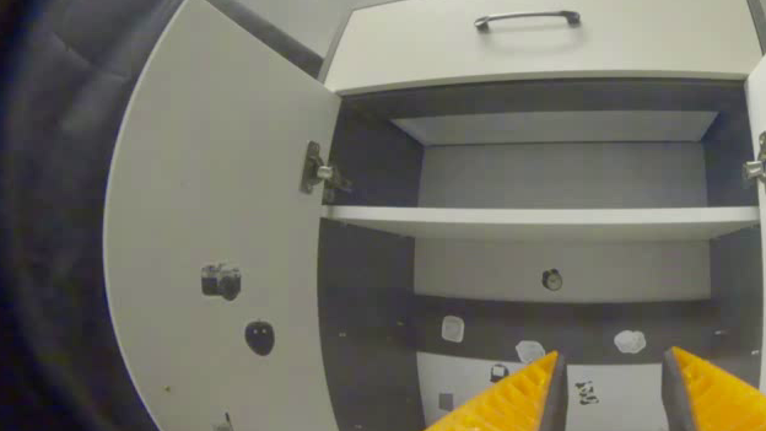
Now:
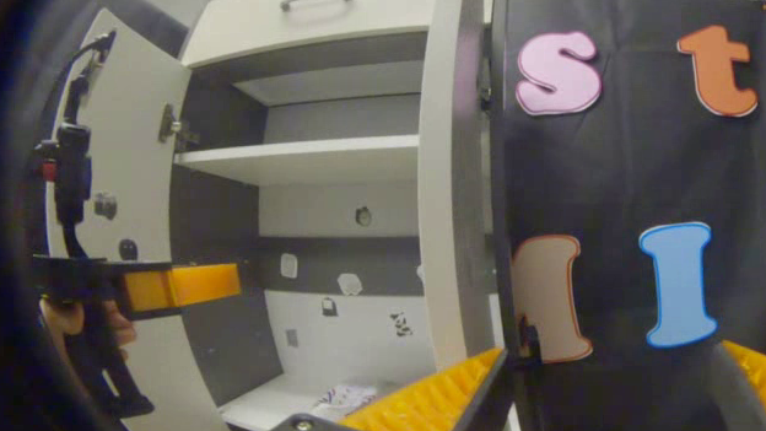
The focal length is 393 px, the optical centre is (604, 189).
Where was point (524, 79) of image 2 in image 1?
hidden
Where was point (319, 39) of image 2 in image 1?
[539, 75]
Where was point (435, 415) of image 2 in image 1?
on the gripper
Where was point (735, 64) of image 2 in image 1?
out of view
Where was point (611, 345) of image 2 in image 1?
out of view
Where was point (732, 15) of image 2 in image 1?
out of view
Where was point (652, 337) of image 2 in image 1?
out of view
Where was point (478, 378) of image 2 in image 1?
on the gripper
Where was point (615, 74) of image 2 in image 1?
out of view
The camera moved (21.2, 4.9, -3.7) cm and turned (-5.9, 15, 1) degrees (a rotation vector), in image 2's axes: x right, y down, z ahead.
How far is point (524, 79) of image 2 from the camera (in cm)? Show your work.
In image 1: hidden, so can't triangulate
Depth ~ 83.8 cm
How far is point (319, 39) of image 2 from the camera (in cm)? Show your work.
In image 1: (539, 75)
Lens distortion: too large to triangulate
Depth ~ 38.2 cm
